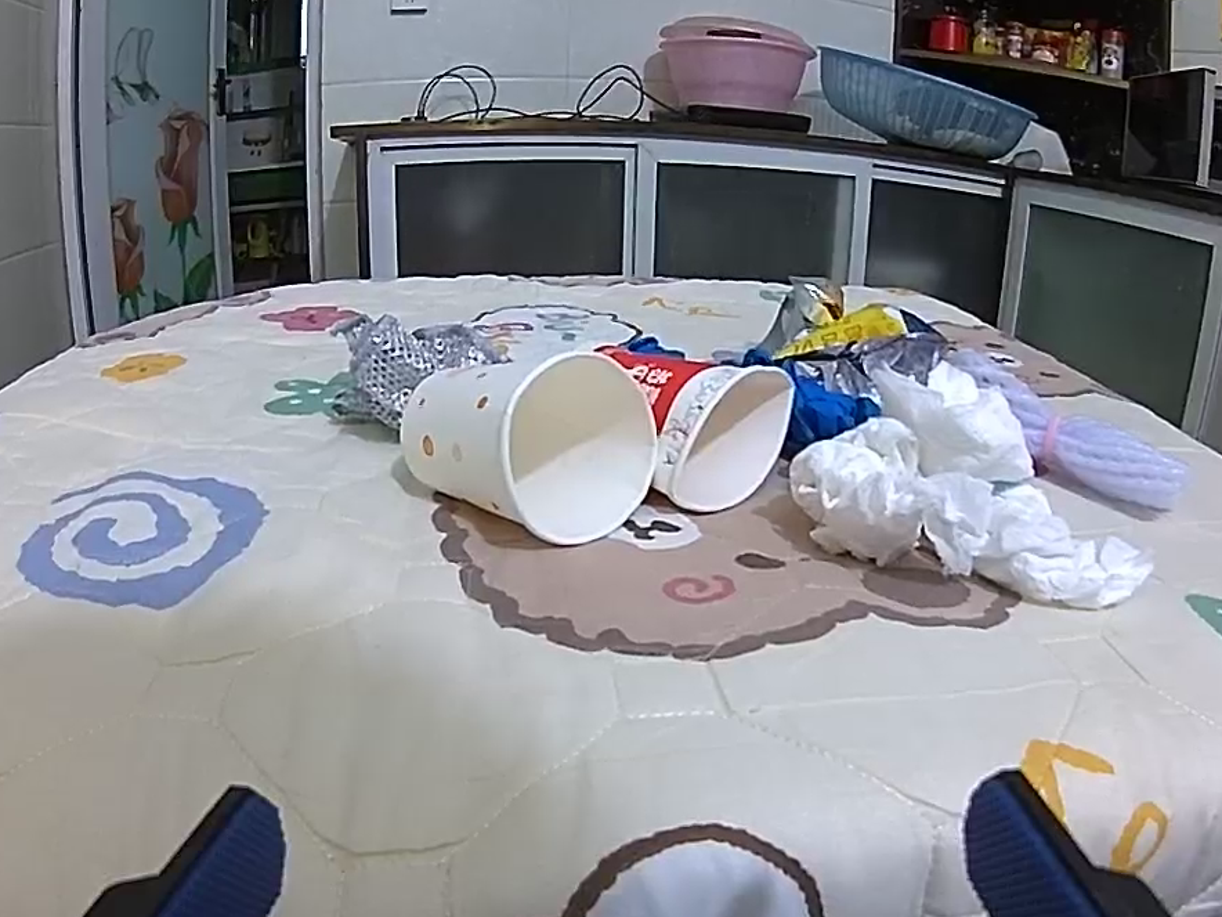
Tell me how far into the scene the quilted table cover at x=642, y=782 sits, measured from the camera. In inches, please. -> 7.5 inches
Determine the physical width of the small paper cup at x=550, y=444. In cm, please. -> 6.4 centimetres
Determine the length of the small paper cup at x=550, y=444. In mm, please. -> 97 millimetres
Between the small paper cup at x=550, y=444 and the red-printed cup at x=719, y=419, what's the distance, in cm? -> 7.7 centimetres
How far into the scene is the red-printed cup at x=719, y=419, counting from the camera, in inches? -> 13.6 inches
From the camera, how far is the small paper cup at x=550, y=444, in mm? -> 311 millimetres
